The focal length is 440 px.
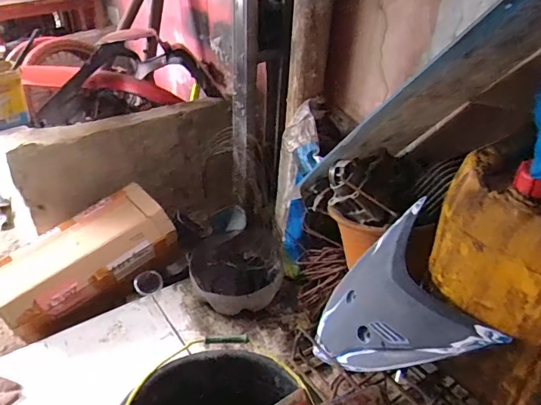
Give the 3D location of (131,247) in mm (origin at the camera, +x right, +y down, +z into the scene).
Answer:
(-372, 120, 1165)

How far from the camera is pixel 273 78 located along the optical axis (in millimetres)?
1288

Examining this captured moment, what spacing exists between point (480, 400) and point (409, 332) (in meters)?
0.188

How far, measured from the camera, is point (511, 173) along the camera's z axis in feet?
1.894

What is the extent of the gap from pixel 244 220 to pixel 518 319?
83.2 cm

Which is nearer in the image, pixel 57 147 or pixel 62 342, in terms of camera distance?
pixel 62 342

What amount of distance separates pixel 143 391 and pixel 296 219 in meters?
0.625

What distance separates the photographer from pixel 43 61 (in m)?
1.968

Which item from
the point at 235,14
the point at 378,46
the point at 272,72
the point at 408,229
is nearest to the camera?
the point at 408,229

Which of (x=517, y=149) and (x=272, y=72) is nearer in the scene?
(x=517, y=149)

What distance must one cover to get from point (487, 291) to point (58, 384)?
0.900 meters

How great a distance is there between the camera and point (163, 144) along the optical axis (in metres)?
1.379

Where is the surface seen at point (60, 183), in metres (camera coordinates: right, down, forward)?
(-0.601, -0.053, 1.239)

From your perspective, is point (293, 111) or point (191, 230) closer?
point (293, 111)

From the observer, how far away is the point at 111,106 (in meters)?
1.531

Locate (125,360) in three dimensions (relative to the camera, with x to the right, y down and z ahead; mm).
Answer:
(-341, 374, 1022)

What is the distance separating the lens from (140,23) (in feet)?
5.266

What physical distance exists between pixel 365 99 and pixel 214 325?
67.9 centimetres

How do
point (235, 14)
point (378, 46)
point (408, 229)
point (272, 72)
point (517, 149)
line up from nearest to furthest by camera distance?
1. point (517, 149)
2. point (408, 229)
3. point (378, 46)
4. point (235, 14)
5. point (272, 72)

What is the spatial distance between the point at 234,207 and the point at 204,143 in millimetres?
233

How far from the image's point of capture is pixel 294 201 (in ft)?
3.817

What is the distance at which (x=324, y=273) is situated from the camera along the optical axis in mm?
1108

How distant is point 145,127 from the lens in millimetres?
1336
